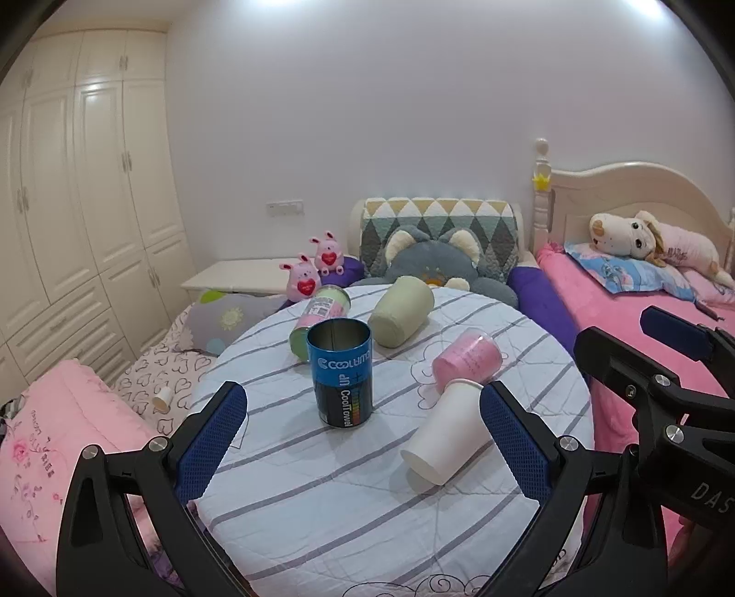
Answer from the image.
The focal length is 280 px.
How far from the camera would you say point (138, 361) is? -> 105.2cm.
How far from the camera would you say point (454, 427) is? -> 21.2cm.
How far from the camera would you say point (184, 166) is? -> 144.9cm.
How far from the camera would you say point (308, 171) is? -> 127.2cm.
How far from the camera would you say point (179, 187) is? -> 153.9cm.
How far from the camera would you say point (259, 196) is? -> 141.7cm.
